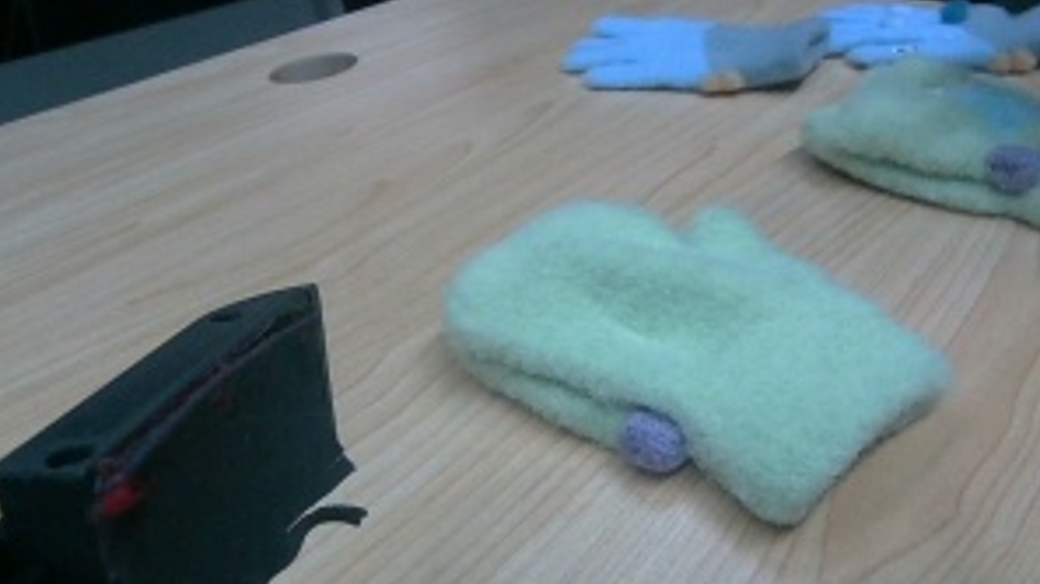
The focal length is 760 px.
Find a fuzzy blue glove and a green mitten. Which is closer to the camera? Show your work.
Fuzzy blue glove: pixel (642, 54), depth: about 37.5 cm
Green mitten: pixel (670, 337), depth: about 18.0 cm
Compare the depths: 18.0 < 37.5
Closer: green mitten
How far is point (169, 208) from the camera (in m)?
0.300
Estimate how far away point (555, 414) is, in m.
0.182
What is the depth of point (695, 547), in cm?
15.3
